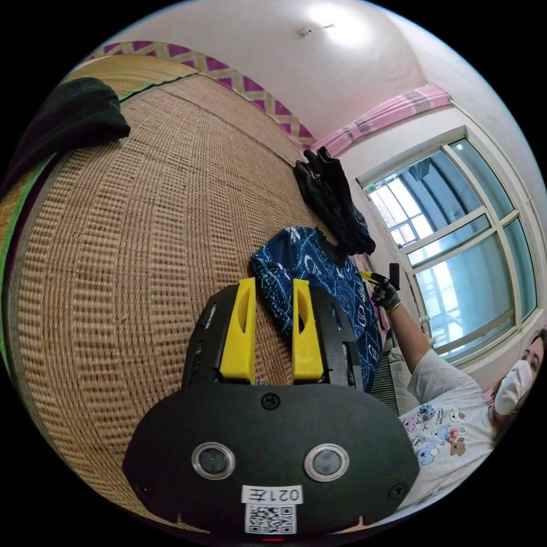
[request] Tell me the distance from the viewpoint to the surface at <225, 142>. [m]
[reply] Looks like 0.291 meters.
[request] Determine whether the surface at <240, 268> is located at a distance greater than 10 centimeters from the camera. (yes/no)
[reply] Yes.
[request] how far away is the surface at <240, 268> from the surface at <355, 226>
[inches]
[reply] ~20.4 inches
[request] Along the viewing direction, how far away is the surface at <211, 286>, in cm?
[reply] About 16.3 centimeters.
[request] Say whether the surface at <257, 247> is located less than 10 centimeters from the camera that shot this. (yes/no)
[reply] No.
